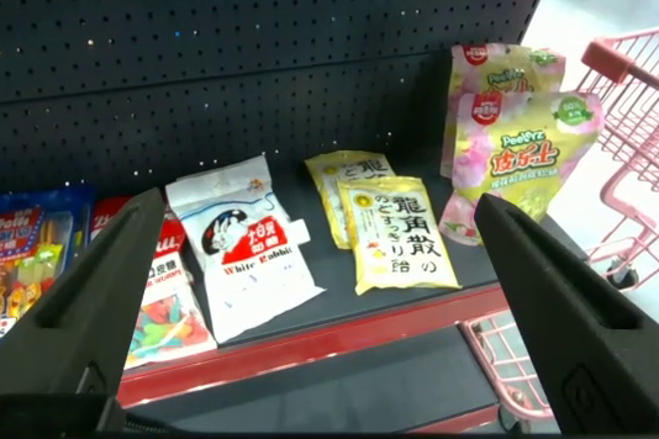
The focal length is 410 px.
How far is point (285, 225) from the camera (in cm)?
51.6
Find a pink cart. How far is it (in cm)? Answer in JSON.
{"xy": [636, 77], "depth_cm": 48.2}
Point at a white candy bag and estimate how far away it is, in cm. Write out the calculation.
Position in the image: (225, 205)
Endpoints: (198, 262), (289, 221)
Span in the image = sqrt((289 - 198)^2 + (262 - 221)^2) = 100 px
True span: about 12.3 cm
Distance = focal length * true span / span in the image = 410 * 12.3 / 100 = 50.4 cm
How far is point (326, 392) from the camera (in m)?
0.795
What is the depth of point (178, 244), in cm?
48.1
